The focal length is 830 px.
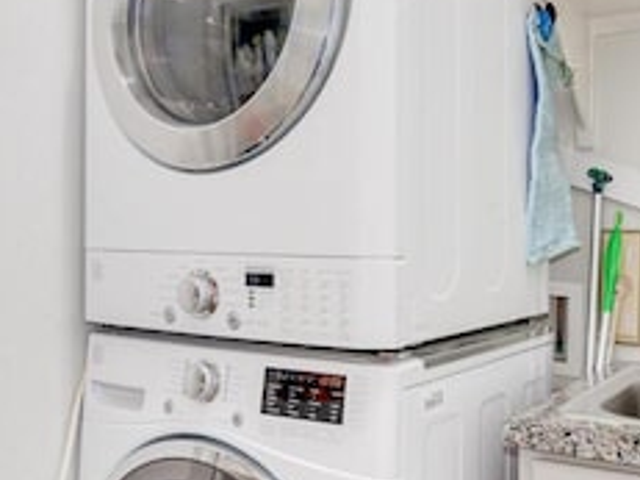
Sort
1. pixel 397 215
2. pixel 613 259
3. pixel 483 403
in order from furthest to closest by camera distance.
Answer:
pixel 613 259 → pixel 483 403 → pixel 397 215

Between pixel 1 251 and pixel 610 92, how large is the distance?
55.4 inches

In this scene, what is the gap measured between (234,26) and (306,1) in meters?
0.23

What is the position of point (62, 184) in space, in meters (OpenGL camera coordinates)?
(-0.52, 0.11, -1.69)

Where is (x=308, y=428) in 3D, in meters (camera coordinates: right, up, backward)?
(-0.02, -0.30, -1.33)

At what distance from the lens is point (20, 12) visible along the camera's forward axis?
160cm

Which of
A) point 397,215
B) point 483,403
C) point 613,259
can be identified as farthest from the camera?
point 613,259

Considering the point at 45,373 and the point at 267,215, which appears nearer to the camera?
the point at 267,215

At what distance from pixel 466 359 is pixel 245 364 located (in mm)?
399

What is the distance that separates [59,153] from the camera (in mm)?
1683

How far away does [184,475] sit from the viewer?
145 cm

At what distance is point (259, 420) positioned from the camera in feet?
4.54

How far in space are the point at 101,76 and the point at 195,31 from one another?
21 cm

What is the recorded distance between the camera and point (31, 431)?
1621 mm

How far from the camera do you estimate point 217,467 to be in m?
1.42

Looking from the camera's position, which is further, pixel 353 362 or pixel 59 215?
pixel 59 215

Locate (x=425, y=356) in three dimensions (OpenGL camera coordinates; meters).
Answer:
(0.18, -0.19, -1.37)

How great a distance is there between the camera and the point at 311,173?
1324 mm

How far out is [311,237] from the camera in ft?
4.36

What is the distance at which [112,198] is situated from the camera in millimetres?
1611

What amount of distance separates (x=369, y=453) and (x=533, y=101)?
857 millimetres

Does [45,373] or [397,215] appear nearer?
[397,215]

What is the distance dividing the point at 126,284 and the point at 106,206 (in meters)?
0.16
